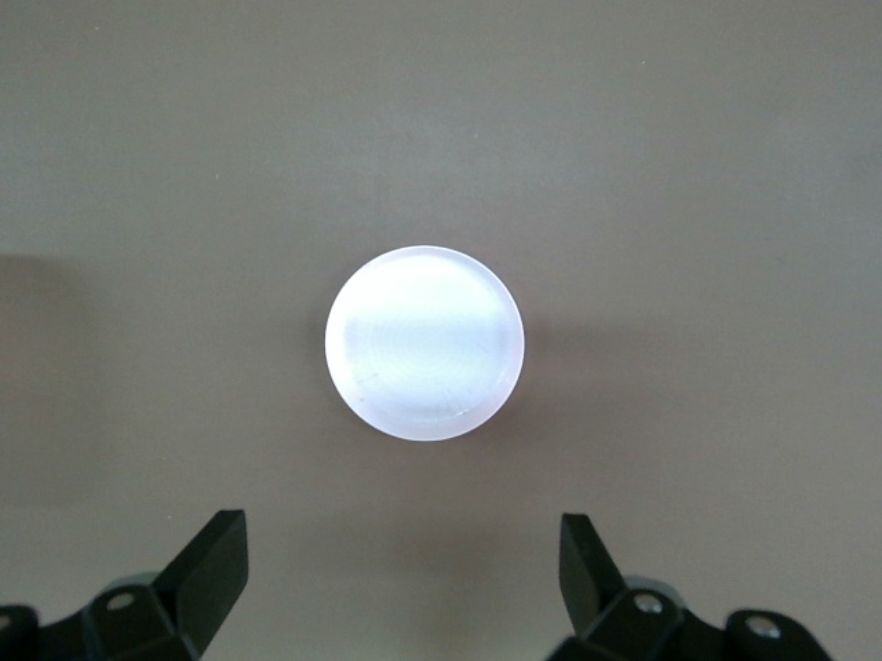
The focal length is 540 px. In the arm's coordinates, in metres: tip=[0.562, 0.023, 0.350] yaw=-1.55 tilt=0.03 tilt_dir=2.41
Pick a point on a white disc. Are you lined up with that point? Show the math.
White disc: at (423, 333)
Where the gripper would land: (438, 344)
Gap right in the image ≈ -0.013 m
Gap up in the image ≈ 0.010 m
Image right, in the arm's axes = (cos(yaw), sin(yaw)) = (cos(-1.55), sin(-1.55)) = (0.021, -1.000)
Image up, in the arm's axes = (-sin(yaw), cos(yaw)) = (1.000, 0.021)
Move = gap right × image right + gap up × image up = -0.013 × (0.021, -1.000) + 0.010 × (1.000, 0.021) = (0.010, 0.013) m
New position = tip + move = (0.562, 0.023) + (0.010, 0.013) = (0.572, 0.036) m
Length of the move = √(0.010² + 0.013²) = 0.016 m
Lined up (within 0.02 m)? 0.016 < 0.02, so yes
